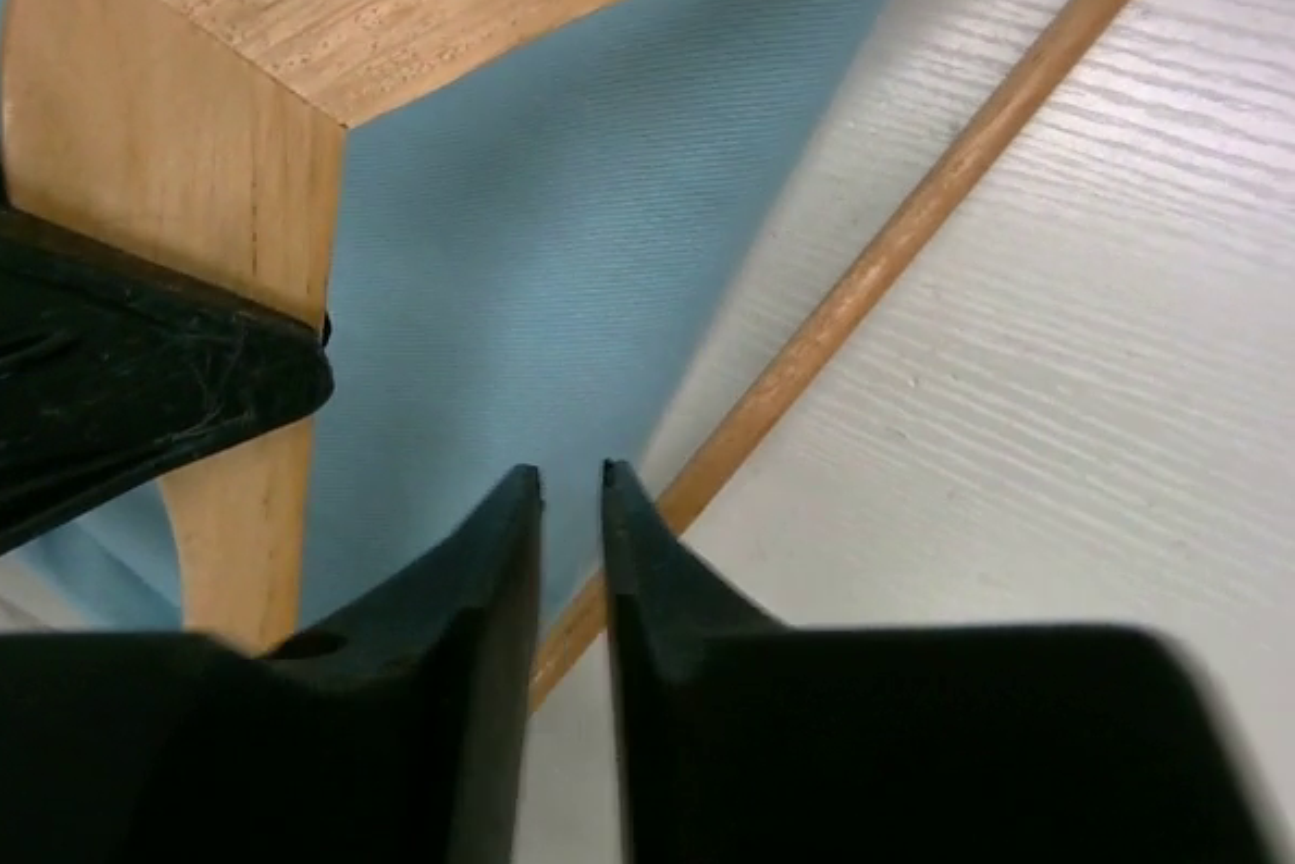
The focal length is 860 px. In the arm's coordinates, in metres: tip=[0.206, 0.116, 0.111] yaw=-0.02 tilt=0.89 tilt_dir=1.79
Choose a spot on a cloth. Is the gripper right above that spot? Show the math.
Cloth: at (547, 223)
Going straight down, the gripper lands at: (673, 436)
Offset right in the picture ~ -0.029 m
Offset up in the picture ~ 0.055 m
Picture right, in the arm's axes = (cos(yaw), sin(yaw)) = (cos(-0.02), sin(-0.02)) = (1.000, -0.020)
Picture up, in the arm's axes = (-sin(yaw), cos(yaw)) = (0.020, 1.000)
Move = offset right * picture right + offset up * picture up = -0.029 * (1.000, -0.020) + 0.055 * (0.020, 1.000) = (-0.028, 0.056) m
Goal = tip + move = (0.206, 0.116) + (-0.028, 0.056) = (0.178, 0.172) m
Distance to move = sqrt((-0.028)**2 + 0.056**2) = 0.063 m
Lined up (within 0.02 m)? 0.063 >= 0.02, so no
